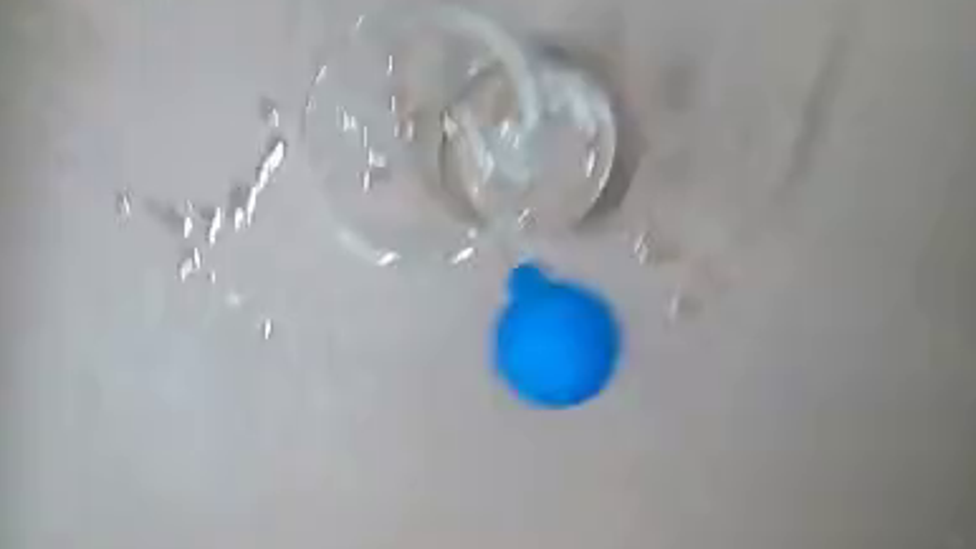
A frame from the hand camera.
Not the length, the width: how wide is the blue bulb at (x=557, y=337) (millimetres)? 33 millimetres
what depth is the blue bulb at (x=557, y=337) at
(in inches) 9.8 inches
